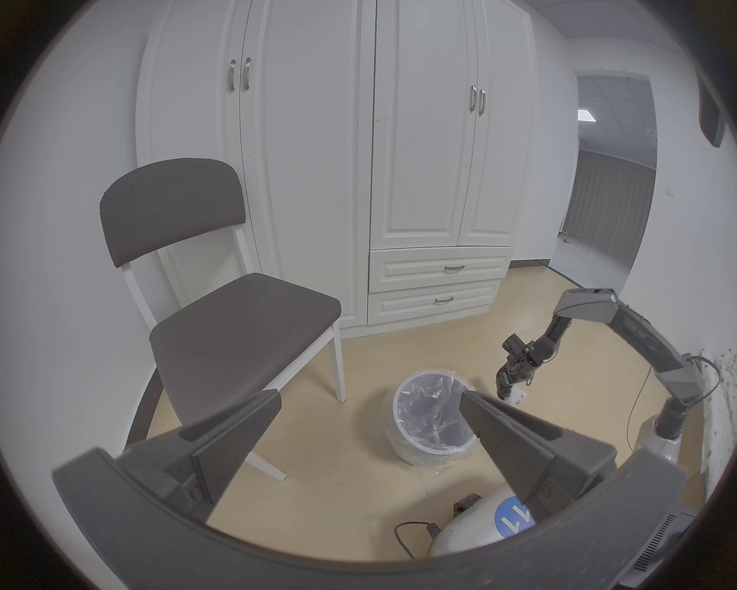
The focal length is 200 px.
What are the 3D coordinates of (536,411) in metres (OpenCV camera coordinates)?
(0.686, 0.472, 0.581)

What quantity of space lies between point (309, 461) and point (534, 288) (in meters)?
2.002

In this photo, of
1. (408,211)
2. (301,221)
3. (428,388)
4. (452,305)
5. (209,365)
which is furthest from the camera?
(452,305)

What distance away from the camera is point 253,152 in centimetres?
45.7

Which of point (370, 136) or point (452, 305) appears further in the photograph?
point (452, 305)

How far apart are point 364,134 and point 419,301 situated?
0.722 meters

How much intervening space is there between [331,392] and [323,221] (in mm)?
623

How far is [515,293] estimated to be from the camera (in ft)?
4.476

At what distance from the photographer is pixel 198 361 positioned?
0.918 feet

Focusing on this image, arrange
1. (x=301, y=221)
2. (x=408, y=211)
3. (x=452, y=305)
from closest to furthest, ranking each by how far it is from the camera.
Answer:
(x=301, y=221) → (x=408, y=211) → (x=452, y=305)

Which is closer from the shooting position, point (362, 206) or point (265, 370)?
point (265, 370)

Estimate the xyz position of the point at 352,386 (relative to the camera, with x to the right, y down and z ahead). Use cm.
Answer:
(-5.9, 35.5, 73.8)

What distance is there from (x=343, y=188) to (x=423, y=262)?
1.414ft

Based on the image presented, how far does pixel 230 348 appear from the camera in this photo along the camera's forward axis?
315mm

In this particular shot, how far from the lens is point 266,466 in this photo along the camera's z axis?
351 mm

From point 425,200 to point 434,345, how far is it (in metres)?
0.655

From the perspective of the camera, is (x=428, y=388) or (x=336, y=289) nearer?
(x=428, y=388)

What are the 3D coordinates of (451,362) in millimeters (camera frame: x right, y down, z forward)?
(380, 299, 836)

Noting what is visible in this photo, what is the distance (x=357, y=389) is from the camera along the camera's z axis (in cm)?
72.7

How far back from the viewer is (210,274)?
0.607 metres

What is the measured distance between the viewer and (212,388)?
0.242 meters

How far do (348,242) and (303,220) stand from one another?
6.93 inches

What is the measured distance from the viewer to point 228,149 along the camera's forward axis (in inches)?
16.88
